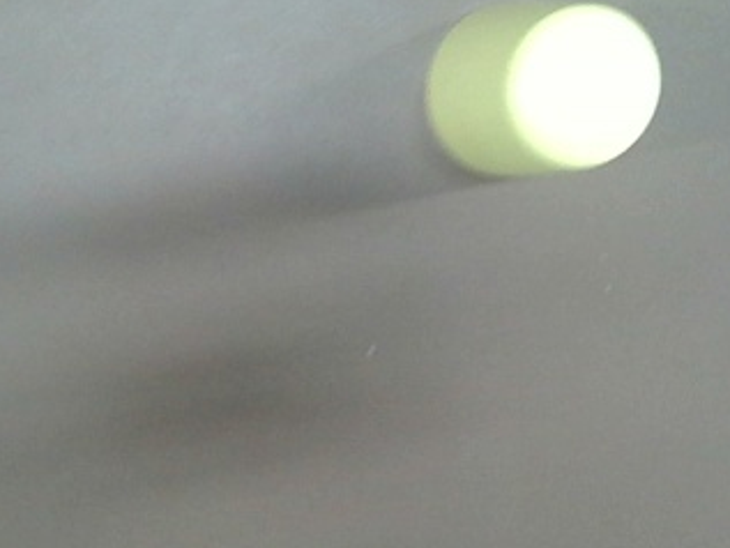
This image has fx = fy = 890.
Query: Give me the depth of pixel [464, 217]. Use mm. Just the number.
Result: 410
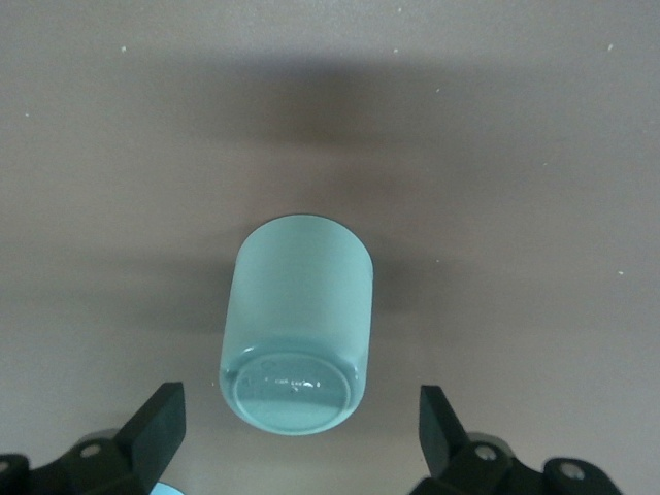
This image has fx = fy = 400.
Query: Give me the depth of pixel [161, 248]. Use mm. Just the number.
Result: 216
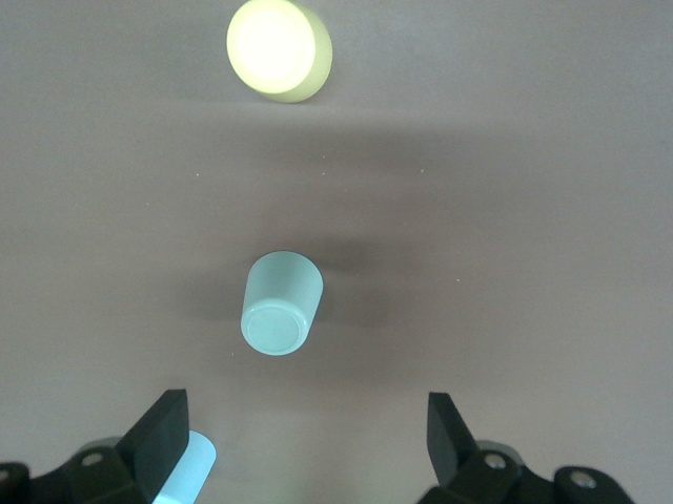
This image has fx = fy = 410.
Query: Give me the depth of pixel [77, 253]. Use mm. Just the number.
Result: 405
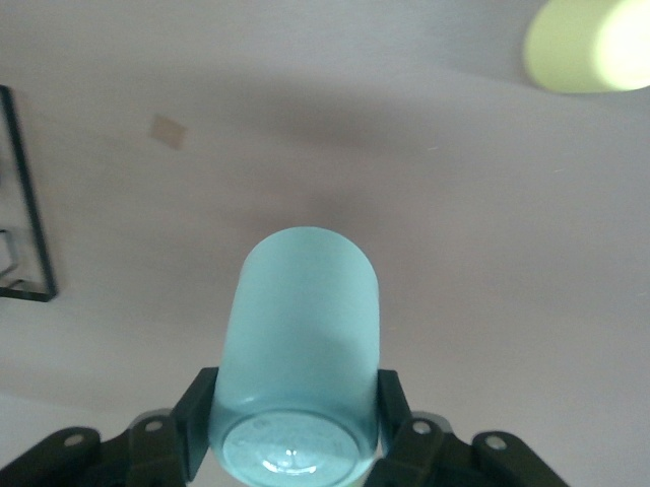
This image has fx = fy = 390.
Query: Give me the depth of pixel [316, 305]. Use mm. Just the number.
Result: 143
